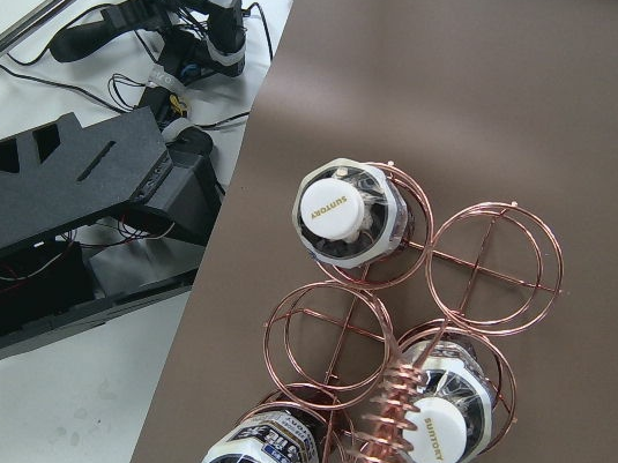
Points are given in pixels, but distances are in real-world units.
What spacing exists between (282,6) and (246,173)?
226 millimetres

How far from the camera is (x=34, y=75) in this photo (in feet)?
2.136

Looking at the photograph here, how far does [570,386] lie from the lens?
43.9 centimetres

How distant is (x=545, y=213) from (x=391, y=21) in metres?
0.217

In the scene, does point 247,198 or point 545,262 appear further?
point 247,198

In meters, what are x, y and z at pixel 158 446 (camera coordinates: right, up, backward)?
(-0.137, -0.197, -0.496)

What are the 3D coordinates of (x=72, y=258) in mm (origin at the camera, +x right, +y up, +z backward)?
(-250, -28, -581)

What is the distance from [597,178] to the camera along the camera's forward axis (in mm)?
443

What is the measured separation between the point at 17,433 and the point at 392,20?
1.981 feet

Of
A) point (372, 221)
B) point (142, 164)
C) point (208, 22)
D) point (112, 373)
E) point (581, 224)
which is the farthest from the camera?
point (112, 373)

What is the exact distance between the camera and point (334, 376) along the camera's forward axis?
470 millimetres

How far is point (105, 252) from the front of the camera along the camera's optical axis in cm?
60.2

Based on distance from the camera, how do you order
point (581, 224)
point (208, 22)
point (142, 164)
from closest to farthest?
1. point (581, 224)
2. point (142, 164)
3. point (208, 22)

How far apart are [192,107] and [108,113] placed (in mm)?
101

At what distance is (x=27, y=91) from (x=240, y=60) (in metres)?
0.270

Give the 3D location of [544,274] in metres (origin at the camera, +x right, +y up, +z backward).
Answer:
(0.200, -0.036, -0.447)

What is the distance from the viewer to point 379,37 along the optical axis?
1.576 feet

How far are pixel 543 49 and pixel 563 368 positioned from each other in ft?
0.896

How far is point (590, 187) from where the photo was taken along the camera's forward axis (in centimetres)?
44.3

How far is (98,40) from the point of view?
0.606 metres

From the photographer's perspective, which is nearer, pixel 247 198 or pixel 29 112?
pixel 247 198

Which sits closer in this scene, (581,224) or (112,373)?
(581,224)

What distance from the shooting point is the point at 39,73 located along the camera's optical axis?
2.132 feet
